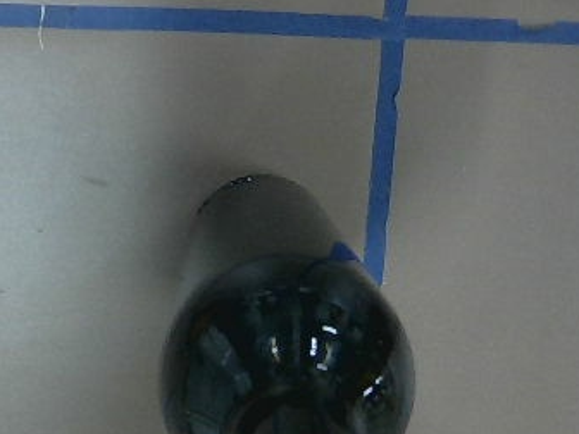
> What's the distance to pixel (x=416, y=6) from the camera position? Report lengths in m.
approximately 0.351 meters
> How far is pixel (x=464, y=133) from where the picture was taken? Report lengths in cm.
approximately 36.6 centimeters
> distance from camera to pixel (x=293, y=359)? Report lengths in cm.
approximately 19.8 centimeters
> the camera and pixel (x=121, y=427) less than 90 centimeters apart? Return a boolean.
true
